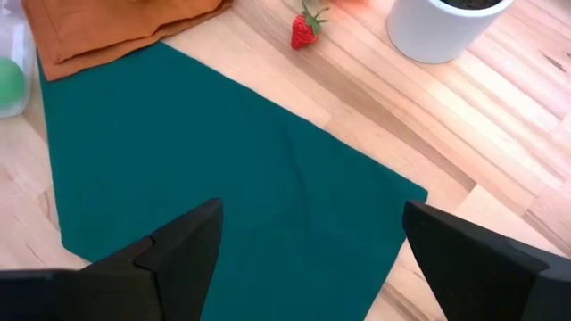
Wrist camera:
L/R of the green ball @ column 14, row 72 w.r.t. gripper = left
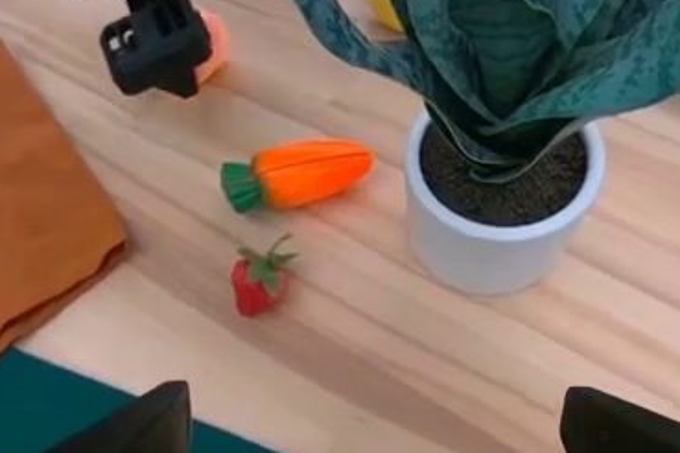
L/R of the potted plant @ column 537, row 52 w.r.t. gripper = right
